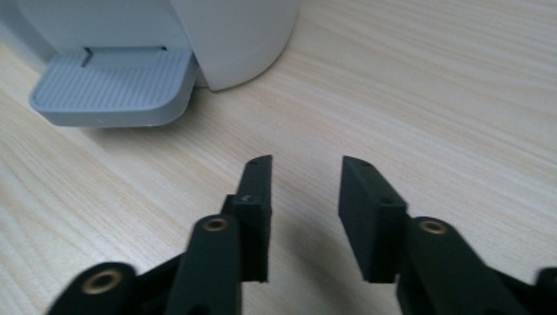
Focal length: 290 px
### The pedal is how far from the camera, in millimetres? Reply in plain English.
It's about 127 millimetres away.

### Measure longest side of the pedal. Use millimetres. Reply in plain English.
About 69 millimetres.

